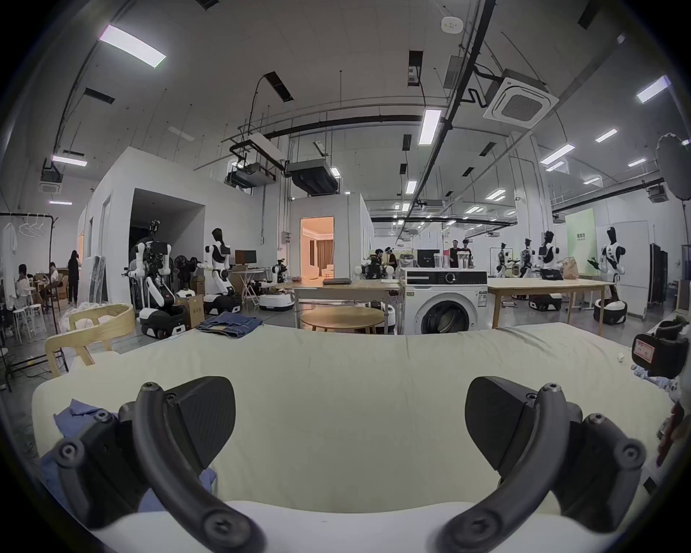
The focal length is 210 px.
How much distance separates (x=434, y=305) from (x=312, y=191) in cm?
565.1

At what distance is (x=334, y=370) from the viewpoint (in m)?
0.57

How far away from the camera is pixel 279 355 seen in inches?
25.97

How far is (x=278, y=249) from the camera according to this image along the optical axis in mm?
5947

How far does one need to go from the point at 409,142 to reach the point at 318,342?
301.60 inches

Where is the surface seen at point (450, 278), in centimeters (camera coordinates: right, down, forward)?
(67.1, 1.5, 121.8)

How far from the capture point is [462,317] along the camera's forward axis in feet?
4.13

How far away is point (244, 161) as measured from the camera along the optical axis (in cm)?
445.5

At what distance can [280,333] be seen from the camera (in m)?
0.89

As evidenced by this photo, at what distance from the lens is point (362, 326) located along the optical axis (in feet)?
4.87

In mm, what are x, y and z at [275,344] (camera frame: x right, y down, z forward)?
(-275, 267, 756)

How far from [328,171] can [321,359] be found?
542.2cm

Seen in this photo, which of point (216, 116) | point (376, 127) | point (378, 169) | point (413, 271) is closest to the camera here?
point (413, 271)

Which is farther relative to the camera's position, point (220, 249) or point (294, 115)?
point (294, 115)

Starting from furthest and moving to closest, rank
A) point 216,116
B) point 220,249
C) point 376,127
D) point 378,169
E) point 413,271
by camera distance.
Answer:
point 378,169 > point 376,127 > point 216,116 > point 220,249 > point 413,271

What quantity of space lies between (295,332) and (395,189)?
29.904ft

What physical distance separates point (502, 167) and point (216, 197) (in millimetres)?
9064

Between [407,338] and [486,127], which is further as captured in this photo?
[486,127]

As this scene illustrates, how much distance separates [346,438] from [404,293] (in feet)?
3.51

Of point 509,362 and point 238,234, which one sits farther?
point 238,234

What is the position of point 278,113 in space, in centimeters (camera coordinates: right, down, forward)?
(-183.2, -440.0, 428.4)

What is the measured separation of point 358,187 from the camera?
8812 millimetres

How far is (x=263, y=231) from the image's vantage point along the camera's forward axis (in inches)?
231.56
